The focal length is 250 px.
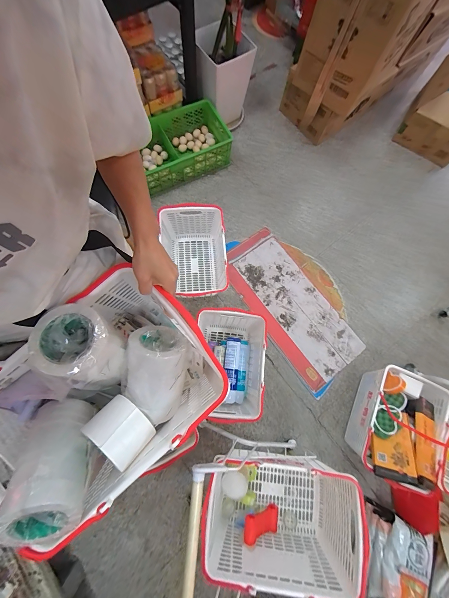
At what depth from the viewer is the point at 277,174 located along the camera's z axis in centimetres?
154.6

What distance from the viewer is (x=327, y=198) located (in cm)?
152.4

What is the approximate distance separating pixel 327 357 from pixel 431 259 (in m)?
0.86

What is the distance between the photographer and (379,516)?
1.06 metres

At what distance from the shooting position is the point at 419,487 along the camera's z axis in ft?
3.10

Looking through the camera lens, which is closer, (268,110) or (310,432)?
(310,432)

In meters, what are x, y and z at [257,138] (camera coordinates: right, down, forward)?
(0.206, -1.004, 1.564)

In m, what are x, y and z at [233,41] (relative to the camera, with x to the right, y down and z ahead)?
(0.041, -1.186, 1.153)

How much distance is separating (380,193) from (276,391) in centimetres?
135.2

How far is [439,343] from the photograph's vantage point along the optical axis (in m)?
1.33

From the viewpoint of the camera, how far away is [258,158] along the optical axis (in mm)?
1547

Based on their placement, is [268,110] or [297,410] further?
[268,110]

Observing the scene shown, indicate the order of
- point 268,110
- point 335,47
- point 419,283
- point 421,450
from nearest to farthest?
point 421,450
point 335,47
point 419,283
point 268,110

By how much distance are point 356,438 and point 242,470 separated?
0.53m

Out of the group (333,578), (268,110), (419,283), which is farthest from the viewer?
(268,110)

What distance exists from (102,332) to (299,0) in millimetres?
2218

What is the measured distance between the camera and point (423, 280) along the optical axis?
4.649ft

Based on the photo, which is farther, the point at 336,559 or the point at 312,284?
the point at 312,284

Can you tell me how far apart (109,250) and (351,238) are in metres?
1.42

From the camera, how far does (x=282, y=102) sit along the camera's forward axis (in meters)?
1.60

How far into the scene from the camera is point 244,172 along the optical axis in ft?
4.98

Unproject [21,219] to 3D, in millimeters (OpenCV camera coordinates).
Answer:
(-169, -67, 208)

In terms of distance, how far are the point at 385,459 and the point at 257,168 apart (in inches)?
62.55
